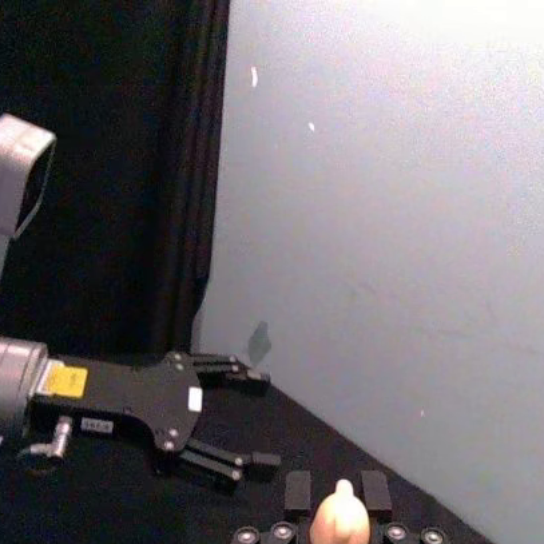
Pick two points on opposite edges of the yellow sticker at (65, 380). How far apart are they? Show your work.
Physical size ≈ 2.2 cm
Opposite edges: (47, 378), (85, 384)
Apparent size = √((85 - 47)² + (384 - 378)²) = 38 px
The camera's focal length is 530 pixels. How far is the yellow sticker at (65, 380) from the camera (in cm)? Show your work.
Depth = focal length · physical size / apparent size = 530 · 2.2 / 38 = 30.7 cm
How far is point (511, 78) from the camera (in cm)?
47.4
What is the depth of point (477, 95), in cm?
50.3
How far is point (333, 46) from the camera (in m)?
0.679
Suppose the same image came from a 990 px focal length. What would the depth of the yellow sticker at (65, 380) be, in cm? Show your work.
Depth = focal length · physical size / apparent size = 990 · 2.2 / 38 = 57.3 cm
